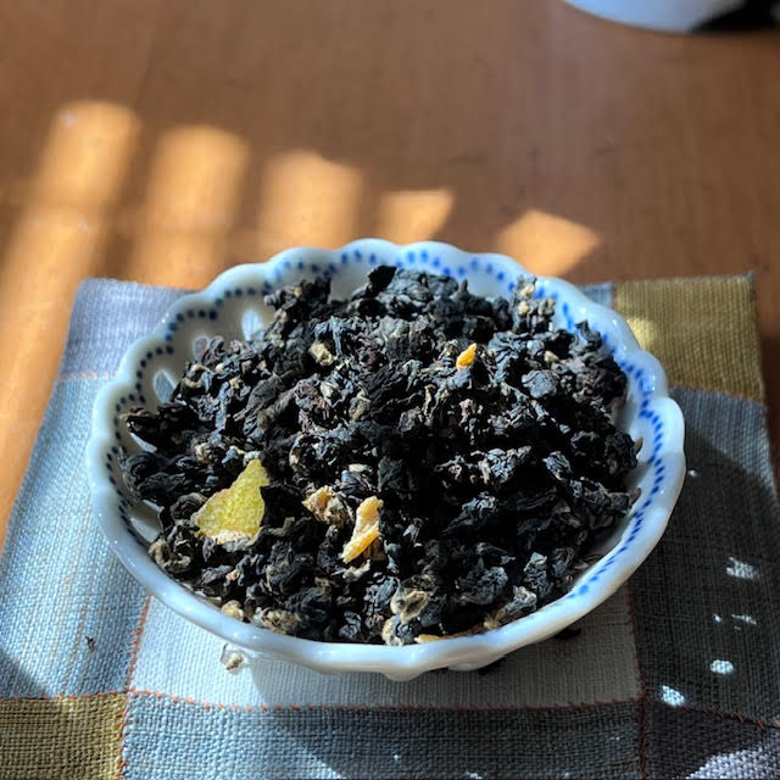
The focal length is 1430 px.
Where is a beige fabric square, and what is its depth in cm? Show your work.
Pixel: (698, 330)
Endpoints: (620, 283), (761, 373)
Span in the image = sqrt((761 - 620)**2 + (373 - 283)**2) = 167 px
Physical span ~ 3.7 cm
Depth = focal length * physical span / span in the image = 1430 * 3.7 / 167 = 31.7 cm
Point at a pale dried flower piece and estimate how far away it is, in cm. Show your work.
Pixel: (363, 529)
Endpoints: (347, 562), (375, 496)
Span in the image = sqrt((375 - 347)**2 + (562 - 496)**2) = 72 px
Physical span ~ 1.2 cm
Depth = focal length * physical span / span in the image = 1430 * 1.2 / 72 = 23.8 cm
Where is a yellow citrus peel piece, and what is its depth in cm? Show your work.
Pixel: (235, 508)
Endpoints: (211, 536), (265, 469)
Span in the image = sqrt((265 - 211)**2 + (536 - 469)**2) = 86 px
Physical span ~ 1.5 cm
Depth = focal length * physical span / span in the image = 1430 * 1.5 / 86 = 24.9 cm
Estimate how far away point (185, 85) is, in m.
0.407
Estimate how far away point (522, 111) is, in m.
0.401
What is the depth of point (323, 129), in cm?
39.5
